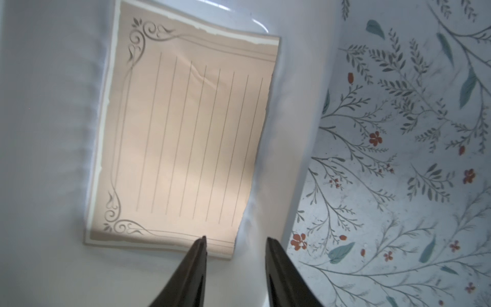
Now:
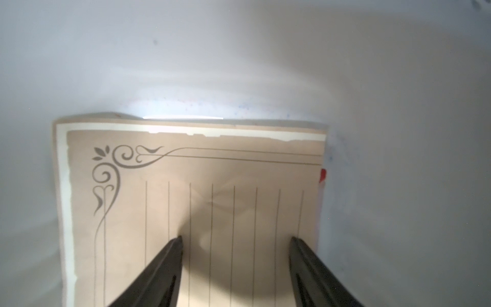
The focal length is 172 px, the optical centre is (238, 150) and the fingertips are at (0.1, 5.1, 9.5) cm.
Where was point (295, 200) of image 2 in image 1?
[257, 84]
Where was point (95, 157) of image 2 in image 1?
[132, 24]
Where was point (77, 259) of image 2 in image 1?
[112, 88]
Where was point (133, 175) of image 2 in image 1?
[153, 44]
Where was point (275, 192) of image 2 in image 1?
[245, 77]
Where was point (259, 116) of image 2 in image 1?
[241, 26]
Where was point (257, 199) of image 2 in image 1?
[233, 80]
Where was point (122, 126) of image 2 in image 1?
[152, 7]
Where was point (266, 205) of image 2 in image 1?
[238, 84]
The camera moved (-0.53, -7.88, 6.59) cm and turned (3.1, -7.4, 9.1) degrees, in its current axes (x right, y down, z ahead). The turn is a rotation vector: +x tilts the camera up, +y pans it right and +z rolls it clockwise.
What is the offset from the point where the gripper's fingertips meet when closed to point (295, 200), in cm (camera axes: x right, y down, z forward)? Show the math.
In image 1: (257, 84)
Lens distortion: small, but non-square pixels can throw off triangulation
Depth by eye ≈ 9.1 cm
Right of the camera = (x - centre x) × depth / focal length = (295 - 238) × 9.1 / 172 = 3.0 cm
Down from the camera = (y - centre y) × depth / focal length = (200 - 150) × 9.1 / 172 = 2.6 cm
Offset = (right, down, depth) - fingertips = (3.0, 2.6, 9.1) - (0.1, 5.1, 9.5) = (2.9, -2.5, -0.4) cm
Between the fingers? no
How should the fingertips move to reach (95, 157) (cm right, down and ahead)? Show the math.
In image 1: (132, 24)
Lens distortion: small, but non-square pixels can throw off triangulation
Depth by eye ≈ 9.3 cm
Right of the camera = (x - centre x) × depth / focal length = (95 - 238) × 9.3 / 172 = -7.7 cm
Down from the camera = (y - centre y) × depth / focal length = (157 - 150) × 9.3 / 172 = 0.4 cm
Offset = (right, down, depth) - fingertips = (-7.7, 0.4, 9.3) - (0.1, 5.1, 9.5) = (-7.8, -4.7, -0.2) cm
Between the fingers? no
